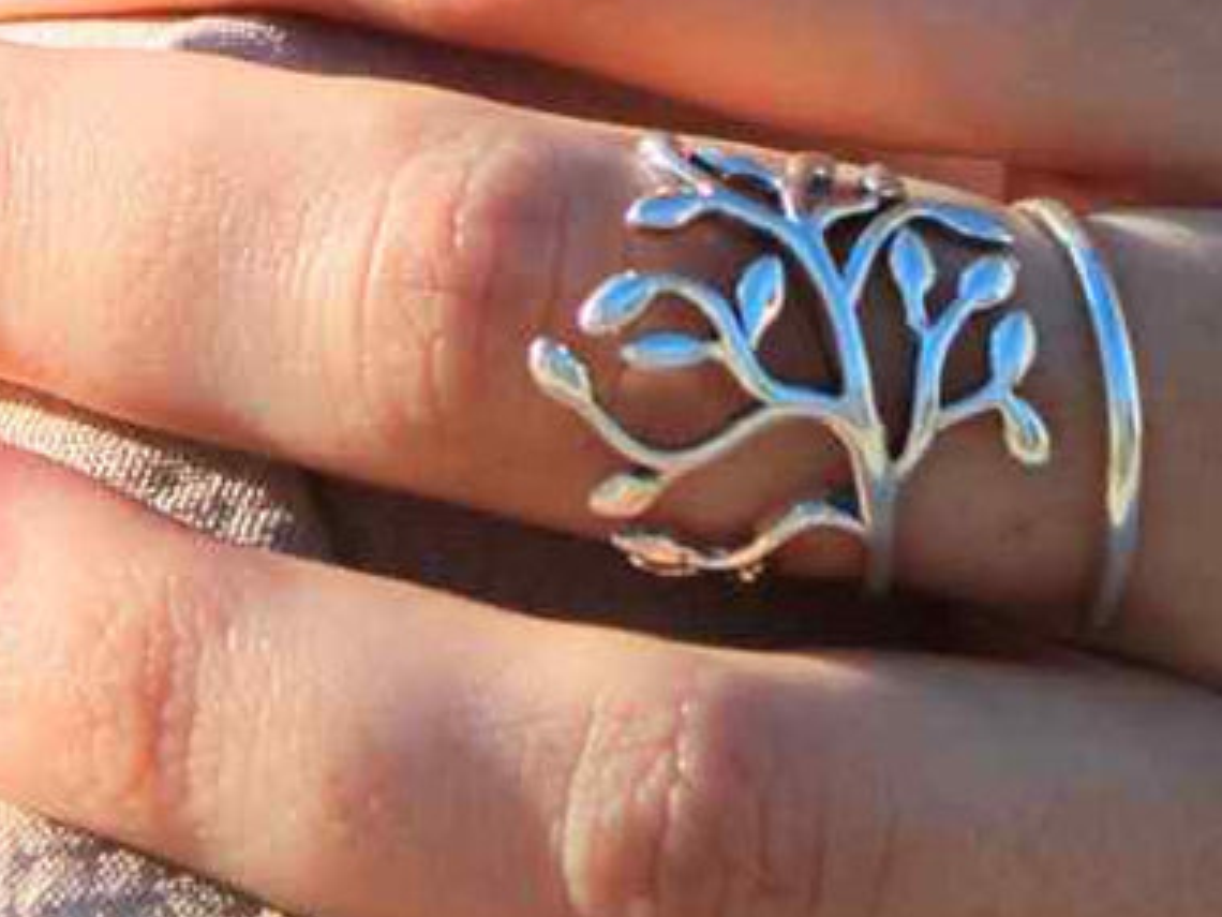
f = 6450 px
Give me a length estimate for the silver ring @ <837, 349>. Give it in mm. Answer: 27
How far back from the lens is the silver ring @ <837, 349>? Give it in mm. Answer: 288
